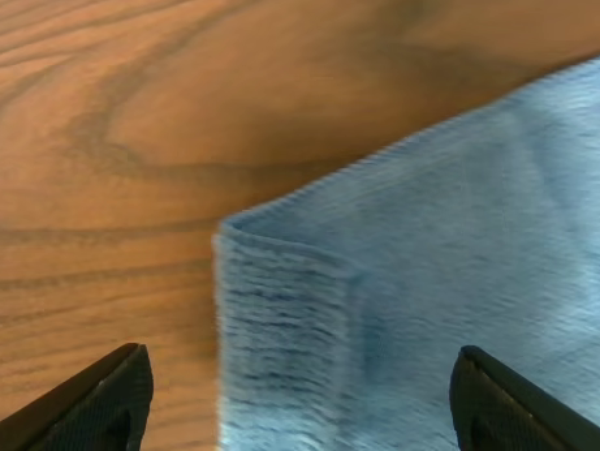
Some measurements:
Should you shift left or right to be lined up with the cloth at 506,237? right
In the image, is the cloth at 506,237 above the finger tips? yes
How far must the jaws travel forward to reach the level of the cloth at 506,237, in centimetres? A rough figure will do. 4 centimetres
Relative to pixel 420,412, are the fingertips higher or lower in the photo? higher
